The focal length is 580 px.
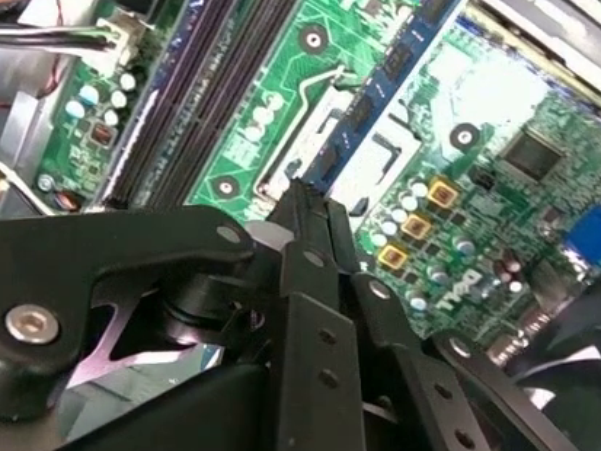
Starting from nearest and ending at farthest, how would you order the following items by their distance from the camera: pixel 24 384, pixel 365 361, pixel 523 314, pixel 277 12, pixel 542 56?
pixel 24 384 < pixel 365 361 < pixel 542 56 < pixel 277 12 < pixel 523 314

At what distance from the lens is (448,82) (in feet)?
0.786

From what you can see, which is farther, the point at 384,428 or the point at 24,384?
the point at 384,428

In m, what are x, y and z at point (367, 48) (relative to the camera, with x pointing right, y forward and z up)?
(0.026, 0.235, 0.070)

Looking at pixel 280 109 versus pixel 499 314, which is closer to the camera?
pixel 280 109

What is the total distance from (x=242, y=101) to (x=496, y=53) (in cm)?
10.3

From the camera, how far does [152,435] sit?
0.224ft

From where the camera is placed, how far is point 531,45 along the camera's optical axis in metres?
0.166

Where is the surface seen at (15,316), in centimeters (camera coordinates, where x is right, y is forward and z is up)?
(-3.6, 7.1, -1.2)

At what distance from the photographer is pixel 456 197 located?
0.830ft

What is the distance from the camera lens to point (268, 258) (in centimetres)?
12.8

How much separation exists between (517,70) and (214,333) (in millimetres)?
181

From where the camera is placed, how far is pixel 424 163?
0.255 metres

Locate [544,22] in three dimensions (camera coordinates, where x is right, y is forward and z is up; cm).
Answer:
(6.6, 16.2, 5.5)

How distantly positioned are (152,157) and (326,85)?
0.081m

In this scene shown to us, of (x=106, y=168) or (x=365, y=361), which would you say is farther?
(x=106, y=168)

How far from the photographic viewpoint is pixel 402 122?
242 mm

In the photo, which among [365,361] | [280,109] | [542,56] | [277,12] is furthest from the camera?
[280,109]

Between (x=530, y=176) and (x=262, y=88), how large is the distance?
0.120 metres

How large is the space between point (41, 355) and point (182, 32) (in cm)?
17.0

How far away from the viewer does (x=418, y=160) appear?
25.5 cm

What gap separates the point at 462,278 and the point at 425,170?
0.192ft

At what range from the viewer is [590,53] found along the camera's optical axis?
165 mm
